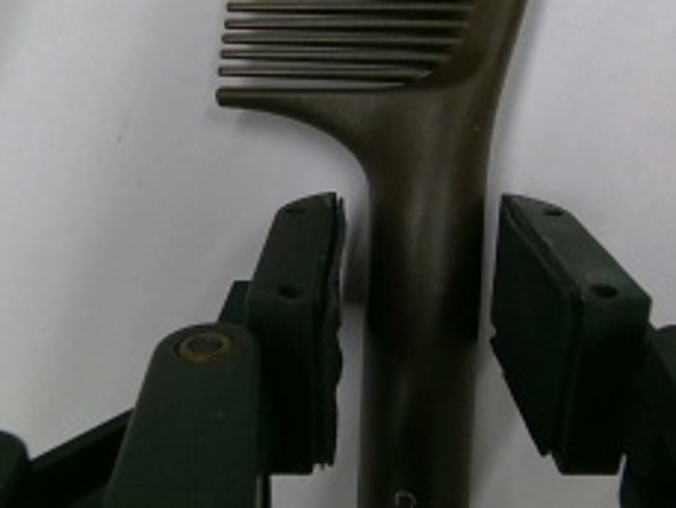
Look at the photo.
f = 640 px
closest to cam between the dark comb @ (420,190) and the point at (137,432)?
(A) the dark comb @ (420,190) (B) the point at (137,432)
B

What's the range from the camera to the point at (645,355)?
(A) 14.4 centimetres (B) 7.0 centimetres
B

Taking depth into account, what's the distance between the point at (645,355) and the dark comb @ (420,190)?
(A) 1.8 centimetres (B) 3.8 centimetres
B

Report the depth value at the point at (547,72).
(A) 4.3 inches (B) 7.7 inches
A

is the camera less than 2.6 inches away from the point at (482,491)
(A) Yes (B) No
B

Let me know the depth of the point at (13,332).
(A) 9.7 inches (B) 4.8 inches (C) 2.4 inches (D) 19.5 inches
B

